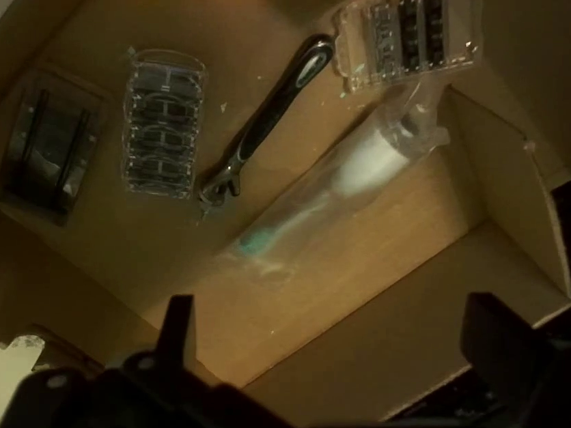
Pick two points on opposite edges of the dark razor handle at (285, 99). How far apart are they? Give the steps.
True span: about 12.3 cm
Edge pixels: (210, 204), (330, 38)
Apparent span = sqrt((330 - 210)^2 + (204 - 38)^2) = 205 px
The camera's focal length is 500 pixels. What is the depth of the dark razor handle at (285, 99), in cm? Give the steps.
Depth = focal length * true span / apparent span = 500 * 12.3 / 205 = 30.0 cm
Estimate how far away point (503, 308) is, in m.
0.143
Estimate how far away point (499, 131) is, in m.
0.248
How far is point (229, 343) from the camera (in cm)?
39.7
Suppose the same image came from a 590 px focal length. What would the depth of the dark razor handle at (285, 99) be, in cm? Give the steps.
Depth = focal length * true span / apparent span = 590 * 12.3 / 205 = 35.4 cm
